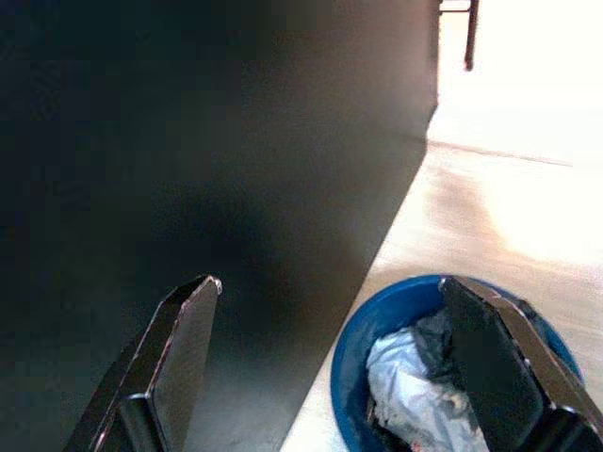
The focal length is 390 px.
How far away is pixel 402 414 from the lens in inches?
21.76

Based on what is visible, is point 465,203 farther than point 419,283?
Yes

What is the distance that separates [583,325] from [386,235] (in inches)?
15.00

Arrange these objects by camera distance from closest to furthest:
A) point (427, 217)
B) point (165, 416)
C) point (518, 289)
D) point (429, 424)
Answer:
point (165, 416) < point (429, 424) < point (518, 289) < point (427, 217)

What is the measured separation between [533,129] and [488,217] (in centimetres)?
27.5

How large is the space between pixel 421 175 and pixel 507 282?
31.0 centimetres

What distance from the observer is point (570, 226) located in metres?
0.743

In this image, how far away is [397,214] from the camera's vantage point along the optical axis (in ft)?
2.848

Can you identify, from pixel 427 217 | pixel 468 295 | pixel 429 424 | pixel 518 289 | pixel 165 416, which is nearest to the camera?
pixel 165 416

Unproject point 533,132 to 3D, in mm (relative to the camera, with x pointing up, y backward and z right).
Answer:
(215, -882, 529)

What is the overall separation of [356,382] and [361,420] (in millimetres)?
51

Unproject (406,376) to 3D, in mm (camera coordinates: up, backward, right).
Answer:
(-226, -577, 154)

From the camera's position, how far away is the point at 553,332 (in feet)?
1.453

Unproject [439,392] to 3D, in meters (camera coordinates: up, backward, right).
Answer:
(-0.239, -0.550, 0.194)

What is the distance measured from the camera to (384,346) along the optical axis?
24.14 inches

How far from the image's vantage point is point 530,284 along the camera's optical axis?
2.289 ft

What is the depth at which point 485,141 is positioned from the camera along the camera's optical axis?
0.897m

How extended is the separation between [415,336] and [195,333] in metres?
0.554

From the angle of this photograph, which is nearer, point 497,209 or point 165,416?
point 165,416

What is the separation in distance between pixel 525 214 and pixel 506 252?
3.98 inches

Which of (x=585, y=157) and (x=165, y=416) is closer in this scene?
(x=165, y=416)

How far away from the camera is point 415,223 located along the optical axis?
0.843 metres

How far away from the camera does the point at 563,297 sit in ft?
2.207
